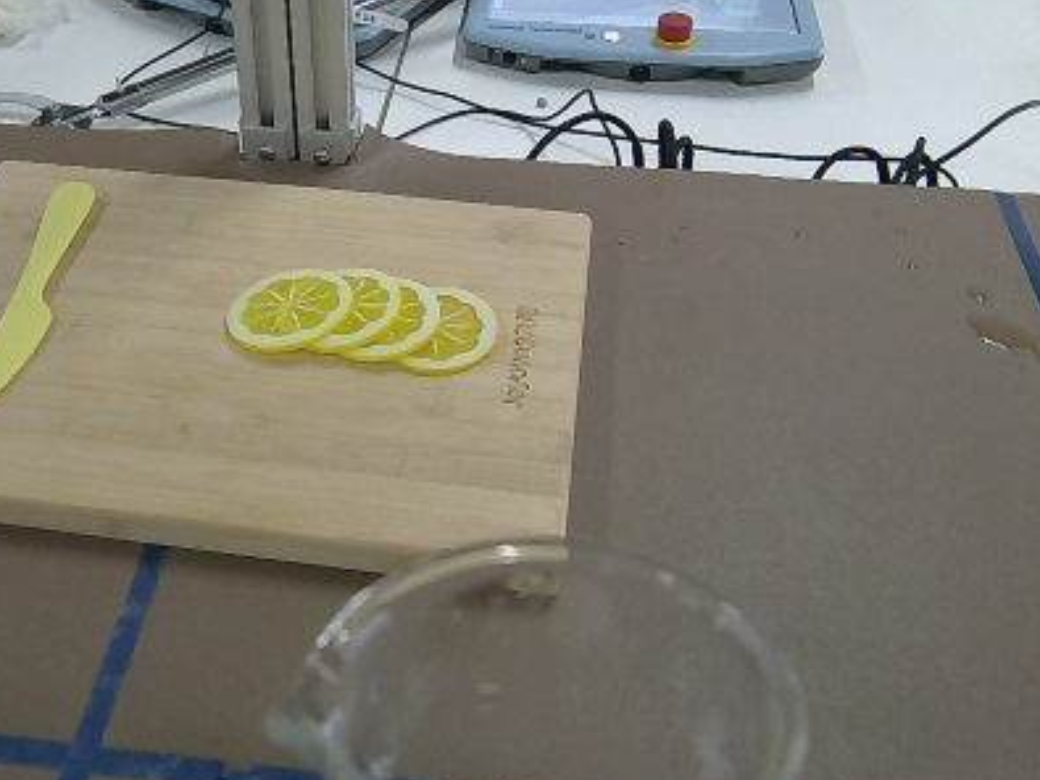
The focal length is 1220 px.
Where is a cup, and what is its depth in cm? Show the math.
Pixel: (538, 718)
Edge pixels: (269, 720), (804, 720)
Apparent span = 804 - 269 = 535 px
True span ≈ 18.3 cm
Depth = focal length * true span / apparent span = 1220 * 18.3 / 535 = 41.7 cm
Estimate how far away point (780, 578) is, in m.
0.475
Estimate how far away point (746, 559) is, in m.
0.482
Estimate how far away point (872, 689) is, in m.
0.436
